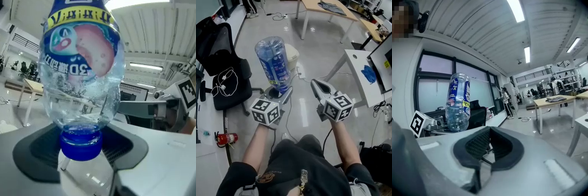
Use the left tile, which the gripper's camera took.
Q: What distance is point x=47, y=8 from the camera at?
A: 1.270m.
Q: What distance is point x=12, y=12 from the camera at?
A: 1.049m.
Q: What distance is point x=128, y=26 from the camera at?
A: 1.738m.
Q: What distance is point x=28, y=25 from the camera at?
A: 2.030m.
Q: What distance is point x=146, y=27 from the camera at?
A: 1.582m.
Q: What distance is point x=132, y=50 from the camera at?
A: 2.791m.
